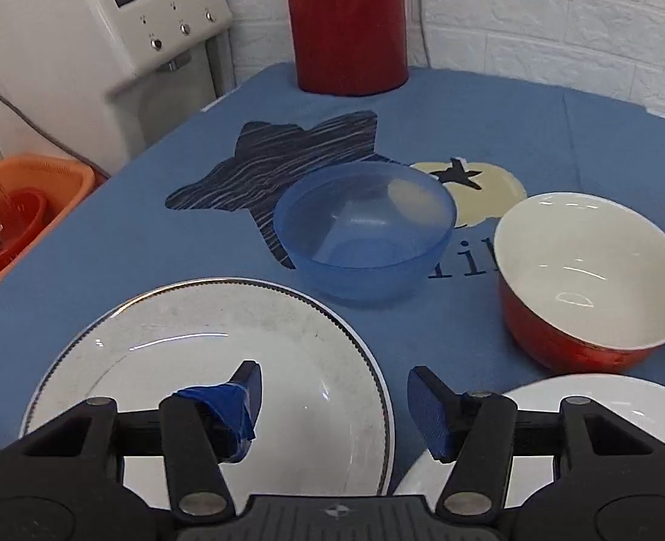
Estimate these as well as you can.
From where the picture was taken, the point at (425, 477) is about 151 millimeters away.
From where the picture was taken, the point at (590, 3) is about 401 millimeters away.
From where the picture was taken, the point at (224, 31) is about 610 millimeters away.
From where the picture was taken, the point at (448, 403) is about 101 millimeters away.
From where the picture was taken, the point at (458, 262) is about 276 millimeters away.
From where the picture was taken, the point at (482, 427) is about 81 millimeters away.
